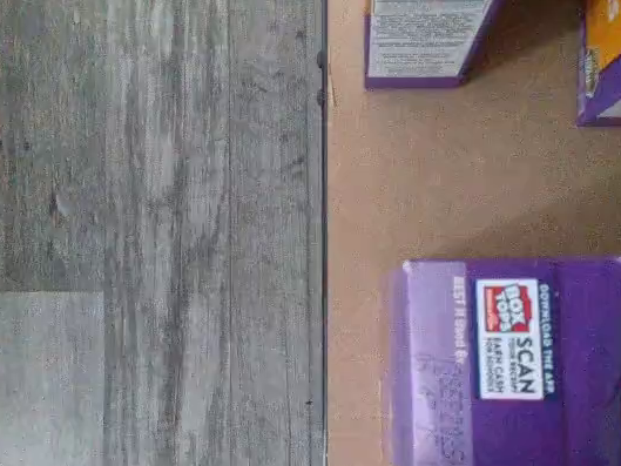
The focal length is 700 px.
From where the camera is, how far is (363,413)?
346 millimetres

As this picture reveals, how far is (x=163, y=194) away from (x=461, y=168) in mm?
183

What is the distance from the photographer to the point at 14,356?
0.430m

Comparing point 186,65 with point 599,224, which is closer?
point 599,224

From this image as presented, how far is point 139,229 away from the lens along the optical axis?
0.431 meters

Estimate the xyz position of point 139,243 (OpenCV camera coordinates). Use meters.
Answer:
(-0.104, 0.006, 0.430)

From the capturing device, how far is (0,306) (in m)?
0.432

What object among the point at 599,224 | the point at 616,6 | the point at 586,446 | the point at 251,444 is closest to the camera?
the point at 586,446

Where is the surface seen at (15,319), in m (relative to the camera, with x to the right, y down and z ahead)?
(-0.177, 0.052, 0.431)

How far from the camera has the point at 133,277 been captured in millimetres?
429

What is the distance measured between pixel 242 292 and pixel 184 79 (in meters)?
0.134

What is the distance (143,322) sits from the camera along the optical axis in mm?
426

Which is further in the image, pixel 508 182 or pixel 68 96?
pixel 68 96

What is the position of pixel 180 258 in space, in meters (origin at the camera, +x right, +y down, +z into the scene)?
(-0.079, 0.016, 0.428)

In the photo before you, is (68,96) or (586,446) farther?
(68,96)

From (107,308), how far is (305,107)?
0.558 ft

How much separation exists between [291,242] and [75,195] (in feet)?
0.441

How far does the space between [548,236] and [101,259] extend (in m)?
0.258

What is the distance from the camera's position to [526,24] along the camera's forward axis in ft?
1.154

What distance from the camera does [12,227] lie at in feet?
1.429

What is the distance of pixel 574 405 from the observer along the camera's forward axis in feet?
0.468

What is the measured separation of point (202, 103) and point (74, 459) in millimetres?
226

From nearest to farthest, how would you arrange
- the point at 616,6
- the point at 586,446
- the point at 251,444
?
the point at 586,446 → the point at 616,6 → the point at 251,444
